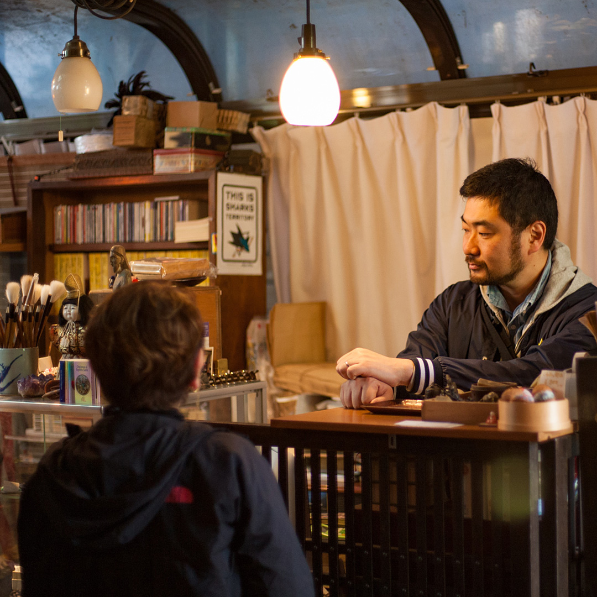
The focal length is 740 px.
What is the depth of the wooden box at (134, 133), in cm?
409.4
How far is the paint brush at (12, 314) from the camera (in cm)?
238.5
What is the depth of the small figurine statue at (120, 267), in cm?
243.0
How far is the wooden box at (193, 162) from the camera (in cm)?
410.5
